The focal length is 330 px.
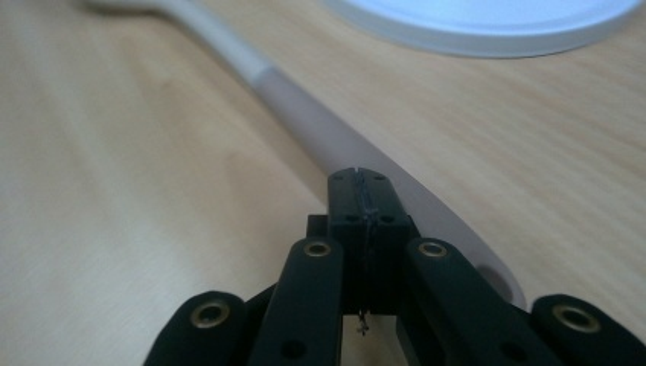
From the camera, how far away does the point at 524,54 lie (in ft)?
0.54

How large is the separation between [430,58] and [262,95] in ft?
0.28

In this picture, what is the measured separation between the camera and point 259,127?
0.14 meters

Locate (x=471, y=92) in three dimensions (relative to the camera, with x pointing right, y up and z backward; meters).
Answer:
(0.069, 0.042, -0.153)

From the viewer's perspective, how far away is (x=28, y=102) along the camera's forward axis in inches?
6.19

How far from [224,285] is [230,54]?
11.4cm

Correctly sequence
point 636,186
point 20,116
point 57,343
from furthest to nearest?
1. point 20,116
2. point 636,186
3. point 57,343

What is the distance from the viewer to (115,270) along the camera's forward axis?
0.11 meters

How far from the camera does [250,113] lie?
149 mm

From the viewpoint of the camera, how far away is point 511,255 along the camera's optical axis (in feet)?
0.36

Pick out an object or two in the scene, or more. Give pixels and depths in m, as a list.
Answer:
- handle (305,115): 0.137 m

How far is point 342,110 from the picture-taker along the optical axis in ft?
0.49

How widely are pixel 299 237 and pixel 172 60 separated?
122 millimetres

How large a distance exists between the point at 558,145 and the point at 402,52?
0.08 m

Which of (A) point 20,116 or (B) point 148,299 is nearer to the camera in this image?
(B) point 148,299

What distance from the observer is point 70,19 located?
195mm

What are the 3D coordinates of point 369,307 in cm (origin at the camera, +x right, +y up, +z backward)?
(1.1, -2.9, -7.8)

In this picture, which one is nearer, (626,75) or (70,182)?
(70,182)
